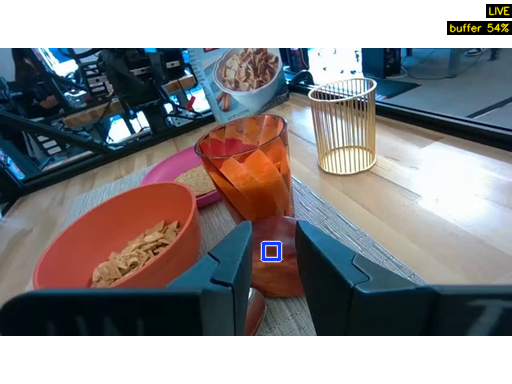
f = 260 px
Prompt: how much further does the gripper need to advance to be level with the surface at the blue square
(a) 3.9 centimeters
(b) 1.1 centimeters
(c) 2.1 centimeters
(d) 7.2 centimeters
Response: d

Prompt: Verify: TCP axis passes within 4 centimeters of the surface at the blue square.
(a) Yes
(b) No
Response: b

